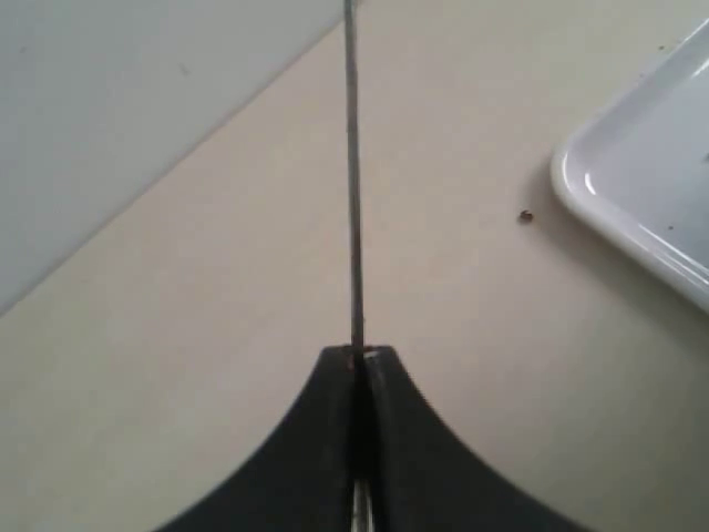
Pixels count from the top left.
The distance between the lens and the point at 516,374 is 220 millimeters.
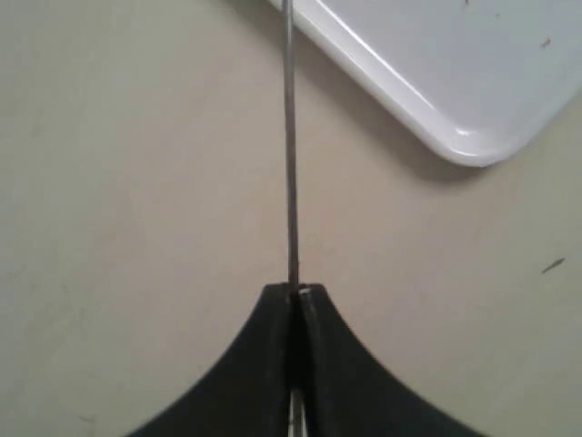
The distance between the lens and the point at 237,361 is 79 millimeters.
